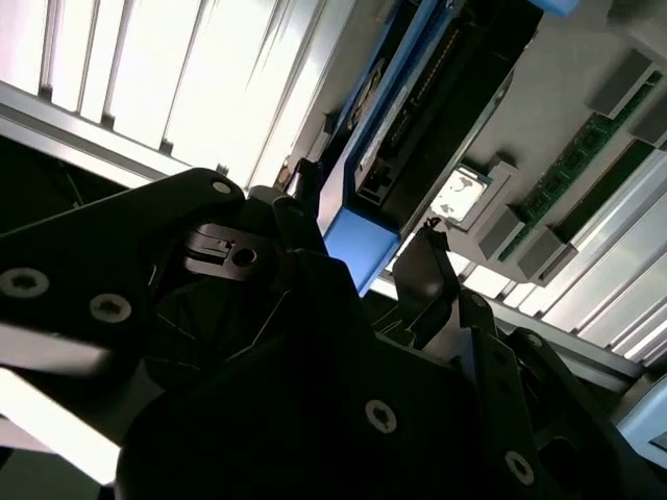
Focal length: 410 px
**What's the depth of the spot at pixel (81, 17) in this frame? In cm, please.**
It's roughly 23.6 cm from the lens.

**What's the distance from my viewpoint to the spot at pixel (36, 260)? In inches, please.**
Roughly 2.6 in.

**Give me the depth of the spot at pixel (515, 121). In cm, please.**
Close to 25.3 cm.

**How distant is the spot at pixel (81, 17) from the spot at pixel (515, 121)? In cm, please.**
My estimate is 26.5 cm.

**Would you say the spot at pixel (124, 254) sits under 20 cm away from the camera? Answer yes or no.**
yes

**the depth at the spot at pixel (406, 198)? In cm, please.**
Depth: 12.4 cm.

